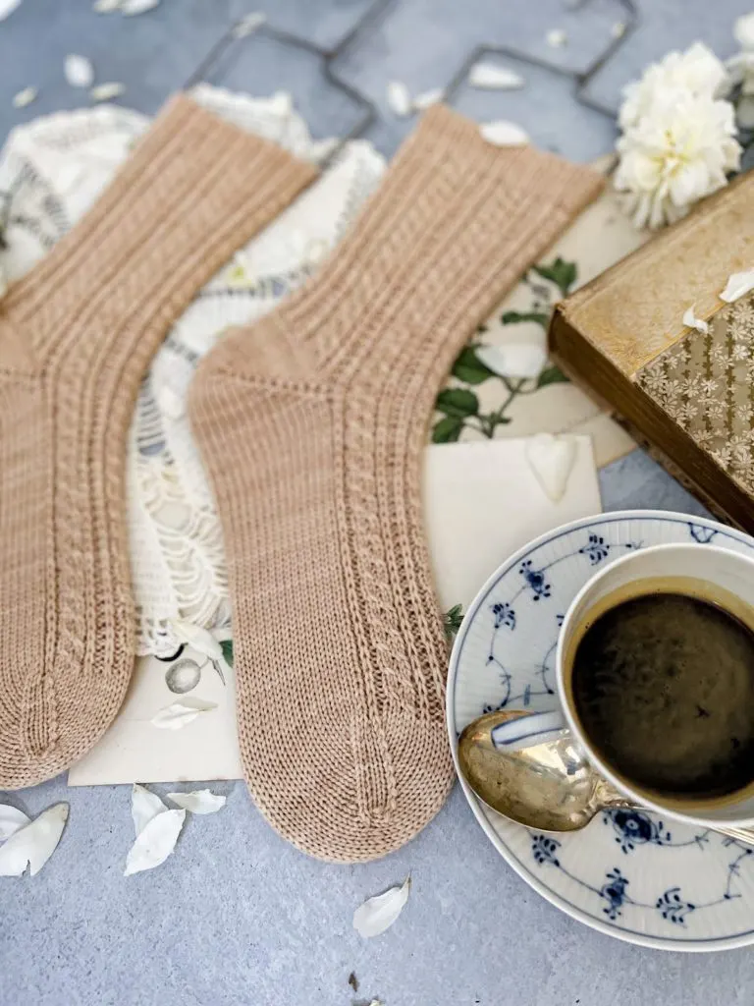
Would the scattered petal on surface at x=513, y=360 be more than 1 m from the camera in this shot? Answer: no
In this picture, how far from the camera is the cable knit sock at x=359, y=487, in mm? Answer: 450 mm
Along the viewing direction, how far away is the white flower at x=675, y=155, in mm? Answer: 466 mm
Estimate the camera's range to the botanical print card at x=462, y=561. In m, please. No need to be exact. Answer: 0.45 m
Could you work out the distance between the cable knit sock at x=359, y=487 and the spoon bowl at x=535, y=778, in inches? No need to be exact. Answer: 5 in
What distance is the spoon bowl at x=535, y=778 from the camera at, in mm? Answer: 373 mm
